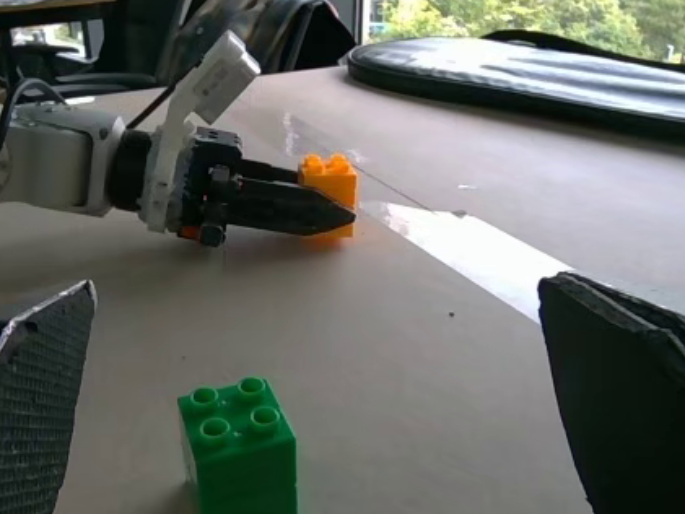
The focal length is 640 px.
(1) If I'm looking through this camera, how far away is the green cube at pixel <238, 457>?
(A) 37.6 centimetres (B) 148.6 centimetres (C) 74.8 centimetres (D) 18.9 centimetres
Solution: (D)
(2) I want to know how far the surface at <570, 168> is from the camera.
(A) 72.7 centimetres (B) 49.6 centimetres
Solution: (B)
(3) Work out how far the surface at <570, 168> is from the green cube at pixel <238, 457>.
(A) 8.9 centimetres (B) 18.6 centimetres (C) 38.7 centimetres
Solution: (C)
